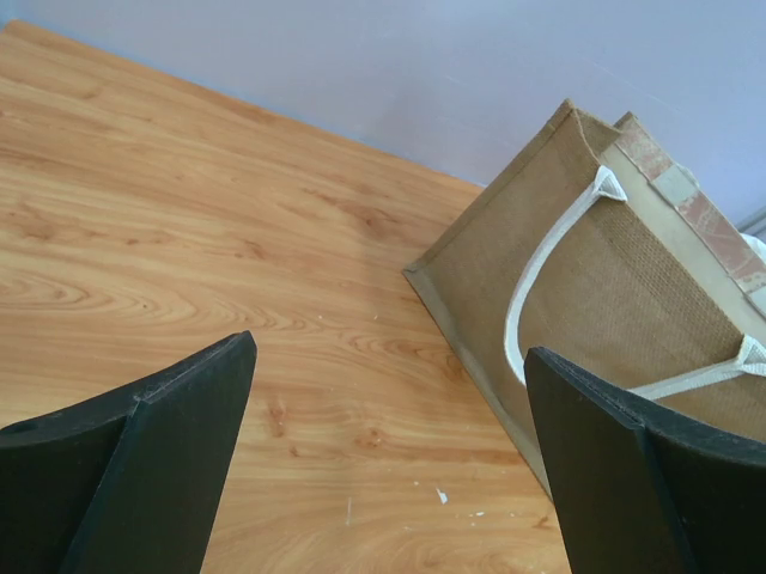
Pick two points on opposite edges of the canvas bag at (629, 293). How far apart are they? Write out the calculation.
Actual span ≈ 31.2 cm
Opposite edges: (481, 390), (732, 227)
Apparent span = √((732 − 481)² + (390 − 227)²) = 299 px
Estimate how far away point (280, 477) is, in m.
0.37
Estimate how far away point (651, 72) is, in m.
0.61
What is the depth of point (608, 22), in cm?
55.2
